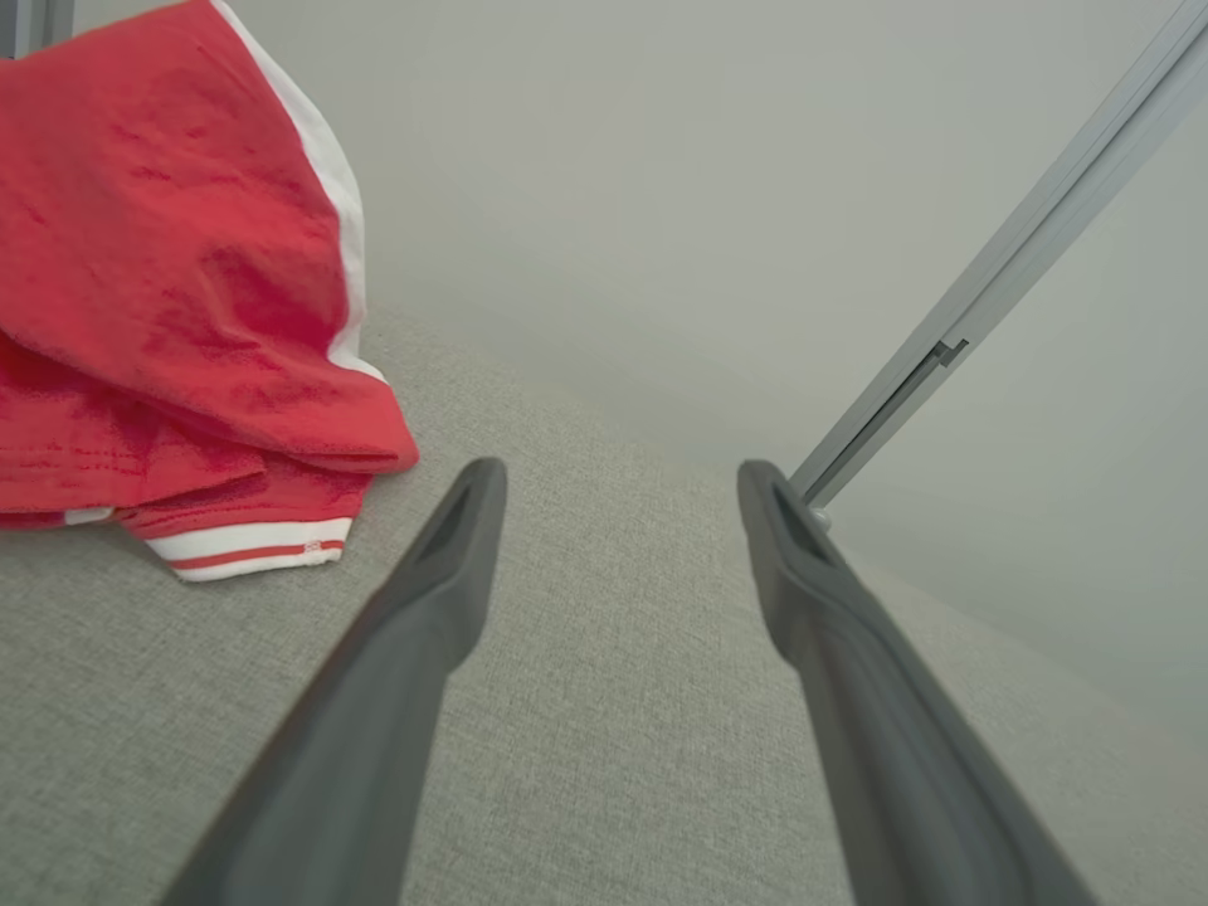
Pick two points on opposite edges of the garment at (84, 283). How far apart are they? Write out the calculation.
Real span ≈ 14.5 cm
Edge pixels: (34, 56), (140, 536)
Apparent span = √((140 - 34)² + (536 - 56)²) = 492 px
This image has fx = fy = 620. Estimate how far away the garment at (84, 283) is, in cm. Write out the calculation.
Depth = focal length × real span / apparent span = 620 × 14.5 / 492 = 18.3 cm
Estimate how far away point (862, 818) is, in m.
0.06
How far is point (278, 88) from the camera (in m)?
0.20
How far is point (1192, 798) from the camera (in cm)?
42.5
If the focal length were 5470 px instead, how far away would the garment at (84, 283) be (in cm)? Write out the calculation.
Depth = focal length × real span / apparent span = 5470 × 14.5 / 492 = 161.2 cm
